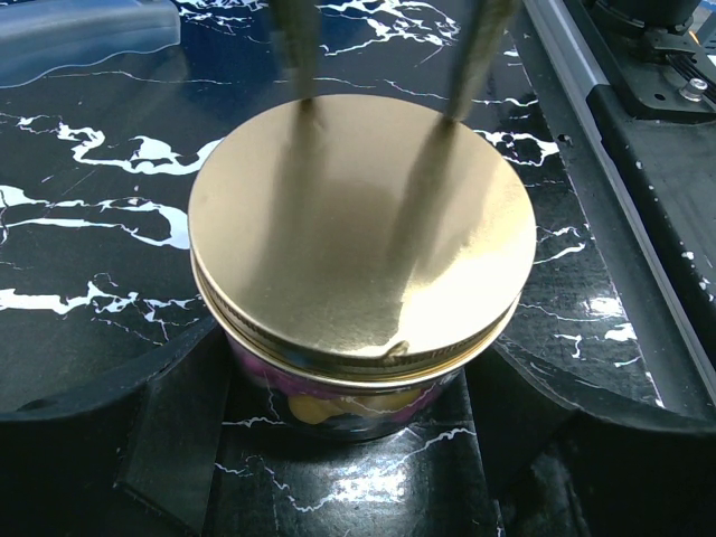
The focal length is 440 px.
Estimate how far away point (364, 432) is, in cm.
12.7
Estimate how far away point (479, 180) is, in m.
0.107
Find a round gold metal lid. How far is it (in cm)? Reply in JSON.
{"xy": [361, 228], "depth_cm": 9.7}
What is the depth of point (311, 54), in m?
0.107
